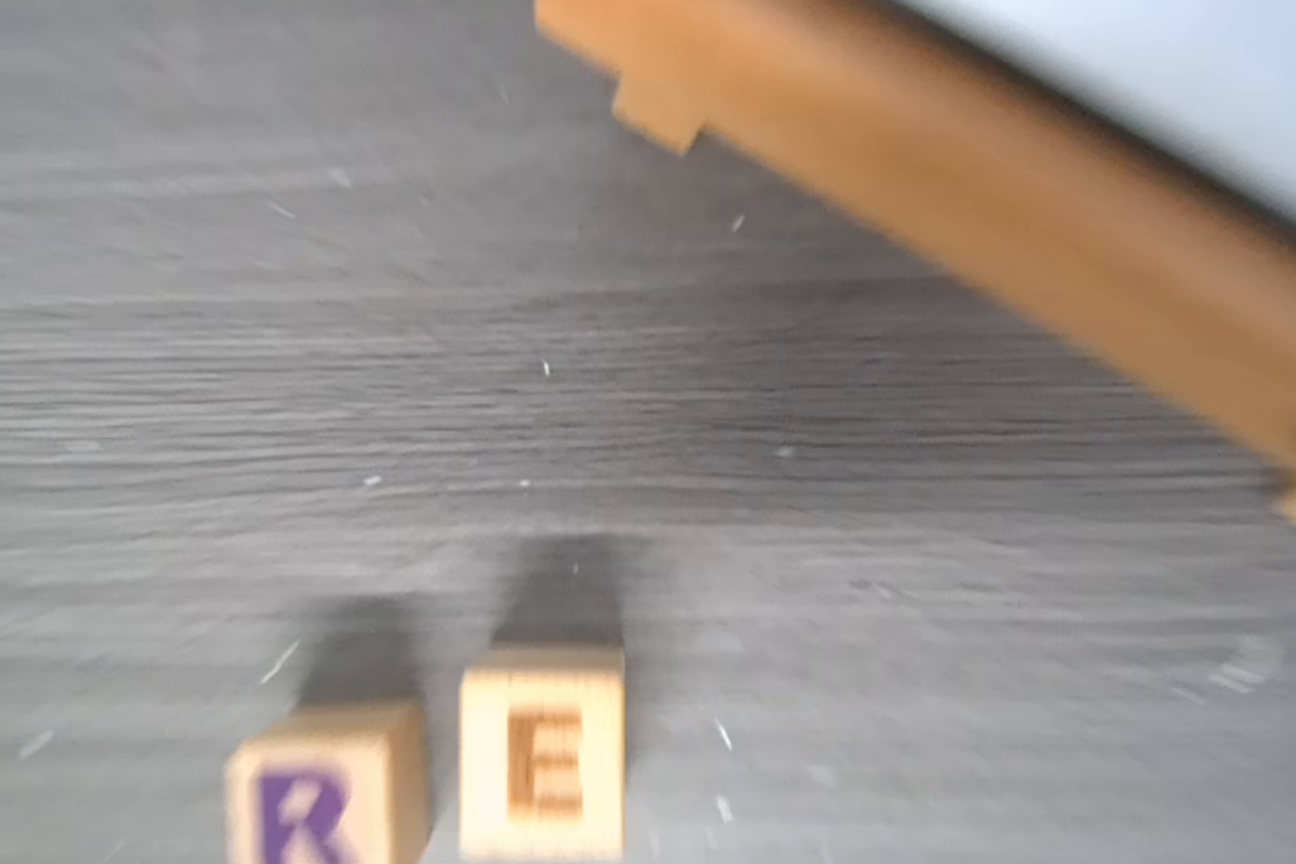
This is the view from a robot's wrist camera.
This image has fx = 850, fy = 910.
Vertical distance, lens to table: 188 millimeters
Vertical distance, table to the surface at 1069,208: 59 millimeters
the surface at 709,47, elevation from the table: 62 millimeters
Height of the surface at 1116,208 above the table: 59 millimeters
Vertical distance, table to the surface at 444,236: 0 millimeters
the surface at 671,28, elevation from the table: 62 millimeters
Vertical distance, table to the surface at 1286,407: 51 millimeters
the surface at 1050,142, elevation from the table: 61 millimeters
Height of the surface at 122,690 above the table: 0 millimeters
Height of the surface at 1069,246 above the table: 56 millimeters
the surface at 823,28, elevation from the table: 64 millimeters
